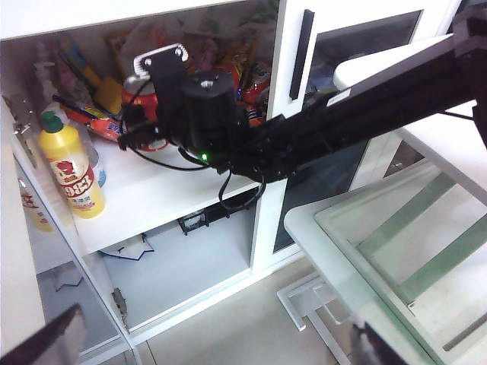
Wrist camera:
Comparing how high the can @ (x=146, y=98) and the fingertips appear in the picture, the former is higher.
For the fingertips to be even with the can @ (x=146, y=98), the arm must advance 16.6 in.
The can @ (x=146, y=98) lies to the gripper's left.
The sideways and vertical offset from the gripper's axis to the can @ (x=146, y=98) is 5.6 in to the left and 2.1 in down.
